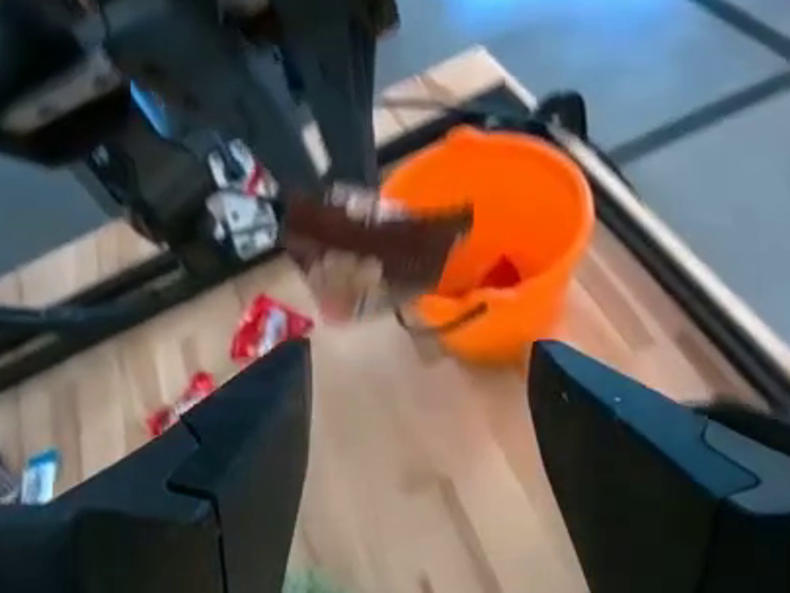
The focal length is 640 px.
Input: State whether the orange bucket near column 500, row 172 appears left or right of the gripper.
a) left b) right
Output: b
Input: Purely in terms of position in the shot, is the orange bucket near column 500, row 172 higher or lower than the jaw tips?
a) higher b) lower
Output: a
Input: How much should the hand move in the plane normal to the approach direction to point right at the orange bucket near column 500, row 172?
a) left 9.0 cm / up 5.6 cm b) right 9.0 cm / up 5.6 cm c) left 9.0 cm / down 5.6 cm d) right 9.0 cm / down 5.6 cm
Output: d
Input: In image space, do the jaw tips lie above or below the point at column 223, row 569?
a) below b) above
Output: b
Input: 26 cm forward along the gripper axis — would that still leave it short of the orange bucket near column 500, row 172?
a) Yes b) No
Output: a
